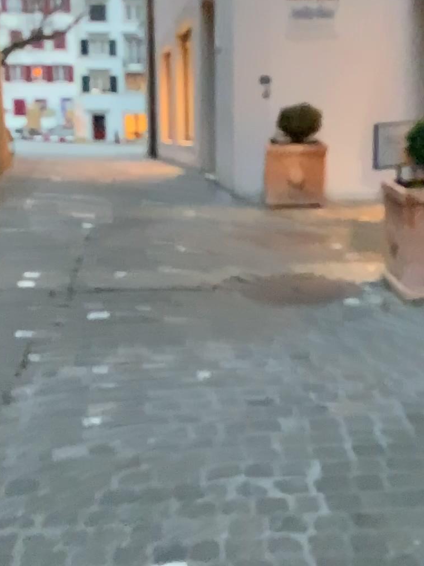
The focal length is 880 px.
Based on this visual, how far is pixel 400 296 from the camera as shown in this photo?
4.46 meters

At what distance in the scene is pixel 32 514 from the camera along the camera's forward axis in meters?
2.42

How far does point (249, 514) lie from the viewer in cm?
238

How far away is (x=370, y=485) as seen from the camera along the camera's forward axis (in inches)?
99.2

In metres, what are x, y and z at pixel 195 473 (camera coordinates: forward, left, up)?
(2.63, 0.05, -0.57)

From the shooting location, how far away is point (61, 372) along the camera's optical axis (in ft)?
11.5

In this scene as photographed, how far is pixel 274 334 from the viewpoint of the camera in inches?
155

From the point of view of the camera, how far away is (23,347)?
3.83 metres

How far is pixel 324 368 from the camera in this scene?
11.4 feet

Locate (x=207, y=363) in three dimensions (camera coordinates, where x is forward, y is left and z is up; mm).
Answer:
(3563, 17, -329)

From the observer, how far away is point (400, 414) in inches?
118
